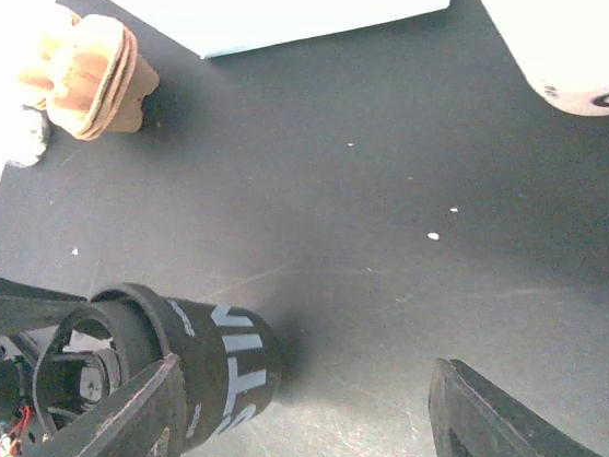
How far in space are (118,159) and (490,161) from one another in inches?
13.54

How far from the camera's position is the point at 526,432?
6.4cm

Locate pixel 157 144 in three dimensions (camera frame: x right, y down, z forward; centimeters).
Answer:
(-13.3, -7.6, 38.7)

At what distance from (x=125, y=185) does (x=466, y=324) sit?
32.9cm

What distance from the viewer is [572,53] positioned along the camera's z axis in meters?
0.146

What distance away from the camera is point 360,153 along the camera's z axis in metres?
0.268

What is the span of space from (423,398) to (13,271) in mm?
508

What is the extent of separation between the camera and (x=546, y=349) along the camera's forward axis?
0.641 ft

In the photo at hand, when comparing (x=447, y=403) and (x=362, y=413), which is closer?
(x=447, y=403)

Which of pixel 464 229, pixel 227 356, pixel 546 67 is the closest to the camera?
pixel 546 67

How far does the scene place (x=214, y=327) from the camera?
20.4 cm

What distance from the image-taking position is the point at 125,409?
7.3 cm

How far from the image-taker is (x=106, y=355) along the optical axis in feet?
0.572

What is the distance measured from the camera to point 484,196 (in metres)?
0.222

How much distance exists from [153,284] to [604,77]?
0.325 meters

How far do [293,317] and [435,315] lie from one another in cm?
9.1

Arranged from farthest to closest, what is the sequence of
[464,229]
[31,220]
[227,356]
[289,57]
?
[31,220], [289,57], [464,229], [227,356]

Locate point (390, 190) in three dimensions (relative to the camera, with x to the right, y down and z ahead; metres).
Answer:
(0.050, -0.022, 0.252)

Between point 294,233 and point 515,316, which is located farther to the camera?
point 294,233

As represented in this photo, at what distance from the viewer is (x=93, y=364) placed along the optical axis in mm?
180

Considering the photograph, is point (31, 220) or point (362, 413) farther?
point (31, 220)

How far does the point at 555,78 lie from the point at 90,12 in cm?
54.0

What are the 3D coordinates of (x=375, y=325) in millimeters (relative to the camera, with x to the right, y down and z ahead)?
(40, 55, 243)
